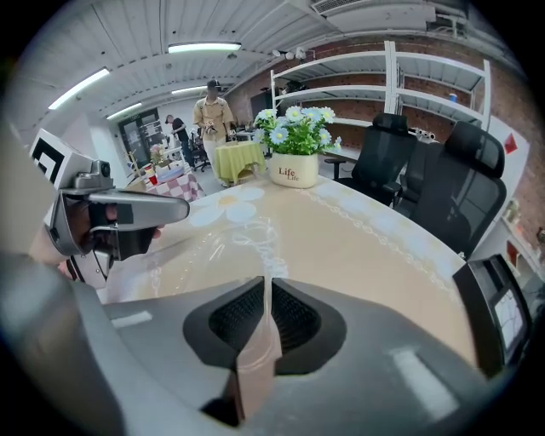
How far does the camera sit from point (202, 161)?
Around 351.5 centimeters
